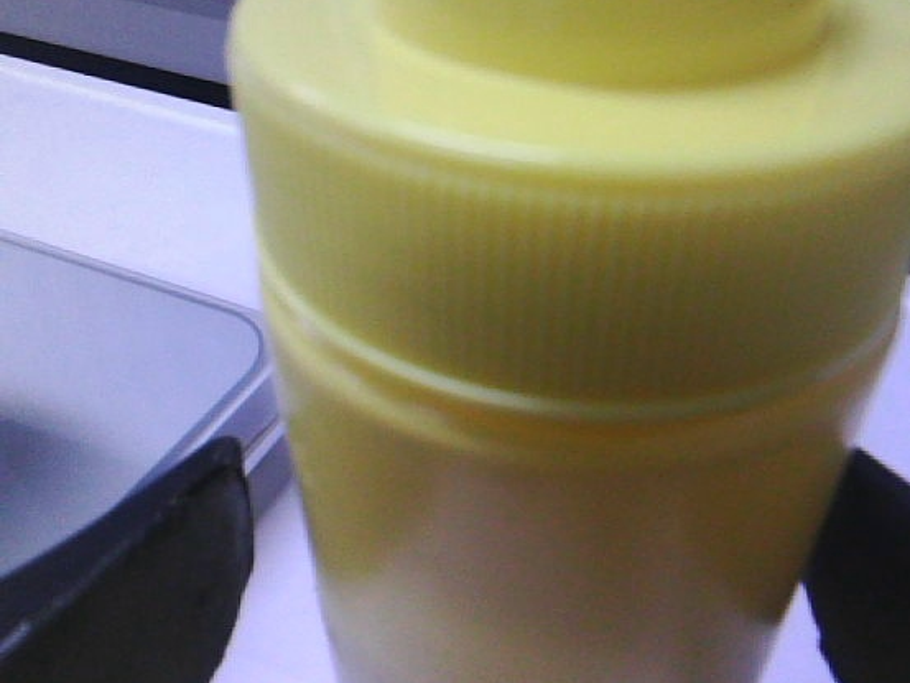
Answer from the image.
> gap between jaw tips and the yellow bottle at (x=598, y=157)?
68 mm.
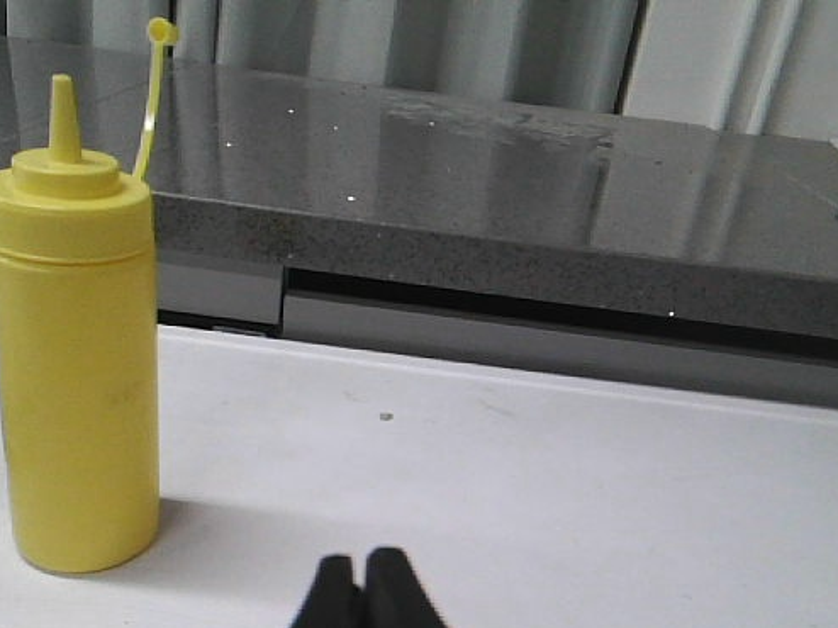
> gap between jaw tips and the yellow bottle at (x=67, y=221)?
222 mm.
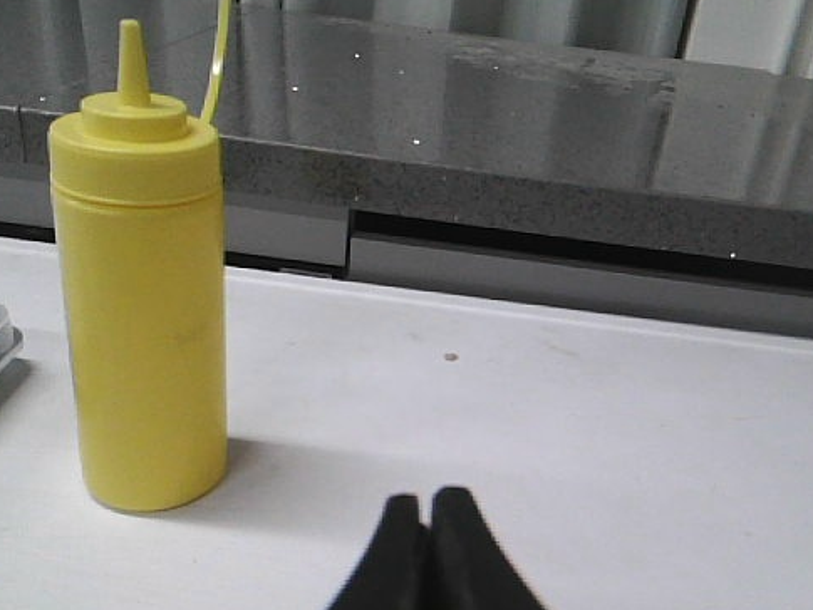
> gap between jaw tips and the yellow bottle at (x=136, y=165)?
222 mm.
